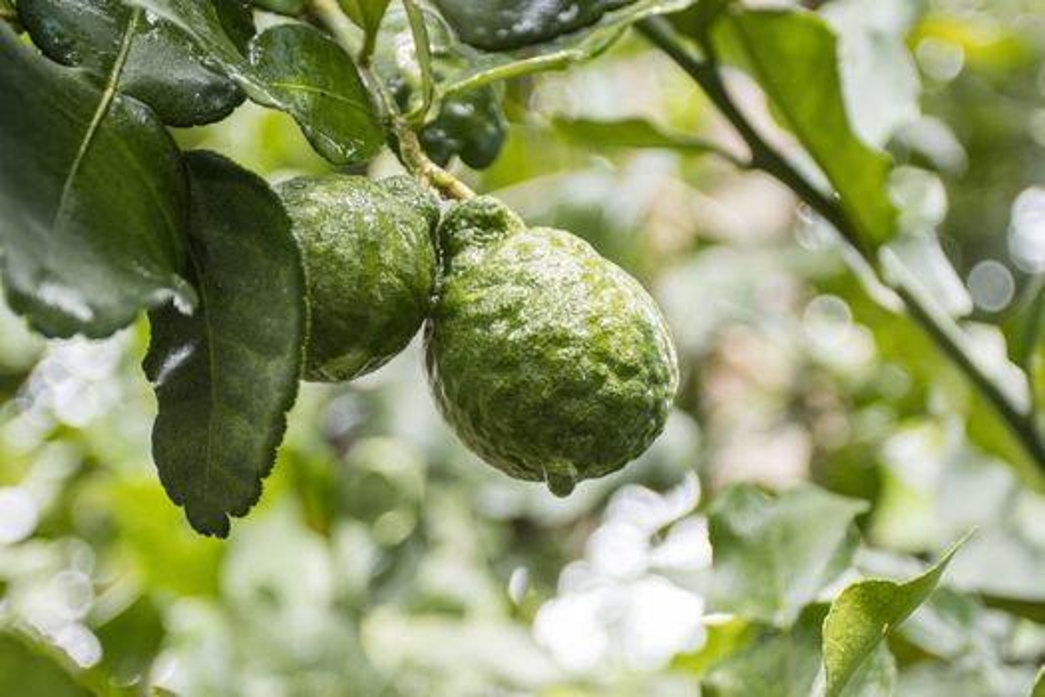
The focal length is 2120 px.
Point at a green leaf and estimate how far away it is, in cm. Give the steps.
Location: (227, 349)
Edges: (208, 532), (243, 170)
Apparent size = √((243 − 208)² + (532 − 170)²) = 364 px
Real size ≈ 6.8 cm
Depth = focal length × real size ÷ apparent size = 2120 × 6.8 ÷ 364 = 39.6 cm
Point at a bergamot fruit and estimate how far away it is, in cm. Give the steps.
Location: (546, 349)
Edges: (450, 214), (622, 464)
Apparent size = √((622 − 450)² + (464 − 214)²) = 303 px
Real size ≈ 6.2 cm
Depth = focal length × real size ÷ apparent size = 2120 × 6.2 ÷ 303 = 43.4 cm
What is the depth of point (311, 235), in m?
0.420
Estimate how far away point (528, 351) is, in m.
0.425
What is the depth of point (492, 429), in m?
0.430
